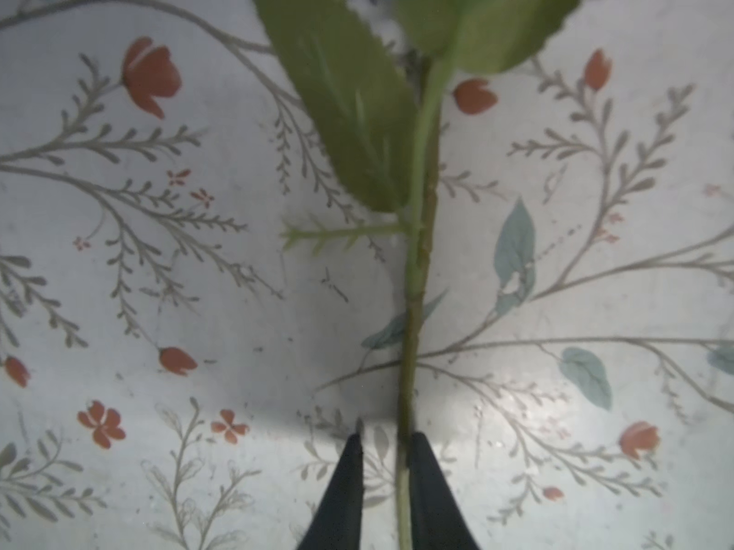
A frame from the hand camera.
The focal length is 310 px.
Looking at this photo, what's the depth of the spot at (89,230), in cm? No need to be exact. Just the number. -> 9
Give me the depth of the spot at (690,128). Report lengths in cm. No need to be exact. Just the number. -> 7
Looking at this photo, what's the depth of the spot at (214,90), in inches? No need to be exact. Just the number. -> 3
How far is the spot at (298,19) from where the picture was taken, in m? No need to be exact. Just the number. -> 0.07
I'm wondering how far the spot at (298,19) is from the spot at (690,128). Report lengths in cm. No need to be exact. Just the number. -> 9
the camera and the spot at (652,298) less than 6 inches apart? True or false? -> True
